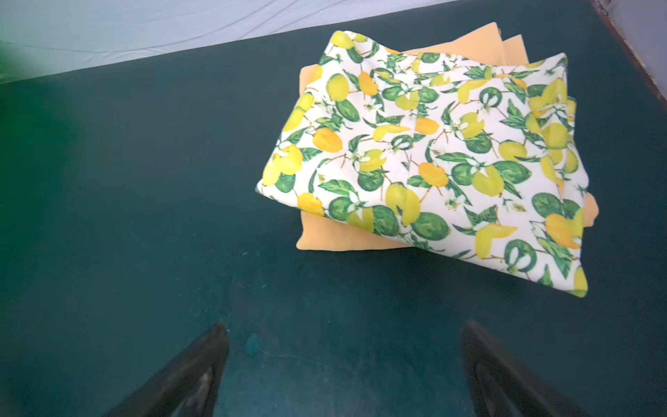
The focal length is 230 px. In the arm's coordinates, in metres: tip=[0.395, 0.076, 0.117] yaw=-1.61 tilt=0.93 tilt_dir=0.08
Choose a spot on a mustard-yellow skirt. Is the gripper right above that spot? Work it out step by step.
Mustard-yellow skirt: at (336, 237)
Where the gripper would land: (360, 330)
Error right in the image: about -0.017 m
Error up in the image: about 0.069 m
Image right, in the arm's axes = (cos(yaw), sin(yaw)) = (cos(-1.61), sin(-1.61)) = (-0.039, -0.999)
Image up, in the arm's axes = (-sin(yaw), cos(yaw)) = (0.999, -0.039)
Move = error right * image right + error up * image up = -0.017 * (-0.039, -0.999) + 0.069 * (0.999, -0.039) = (0.070, 0.014) m
Goal = tip + move = (0.395, 0.076) + (0.070, 0.014) = (0.465, 0.090) m
Length of the move = sqrt(0.070^2 + 0.014^2) = 0.071 m
Lined up (within 0.02 m)? 0.071 >= 0.02, so no
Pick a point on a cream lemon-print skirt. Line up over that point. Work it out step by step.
Cream lemon-print skirt: at (433, 152)
Where the gripper would land: (360, 330)
Error right in the image: about 0.068 m
Error up in the image: about 0.123 m
Image right, in the arm's axes = (cos(yaw), sin(yaw)) = (cos(-1.61), sin(-1.61)) = (-0.039, -0.999)
Image up, in the arm's axes = (-sin(yaw), cos(yaw)) = (0.999, -0.039)
Move = error right * image right + error up * image up = 0.068 * (-0.039, -0.999) + 0.123 * (0.999, -0.039) = (0.120, -0.073) m
Goal = tip + move = (0.395, 0.076) + (0.120, -0.073) = (0.515, 0.003) m
Length of the move = sqrt(0.120^2 + (-0.073)^2) = 0.140 m
Lined up before the move (within 0.02 m)? 0.140 >= 0.02, so no
